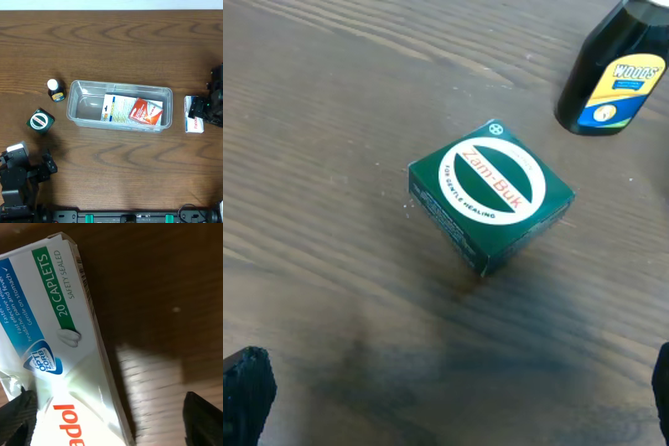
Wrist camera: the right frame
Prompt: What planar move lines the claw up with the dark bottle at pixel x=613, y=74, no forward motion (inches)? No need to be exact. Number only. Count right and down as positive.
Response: (4, -2)

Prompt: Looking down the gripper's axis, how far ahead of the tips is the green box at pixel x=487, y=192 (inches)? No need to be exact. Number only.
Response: 5

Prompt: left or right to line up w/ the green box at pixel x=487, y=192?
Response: right

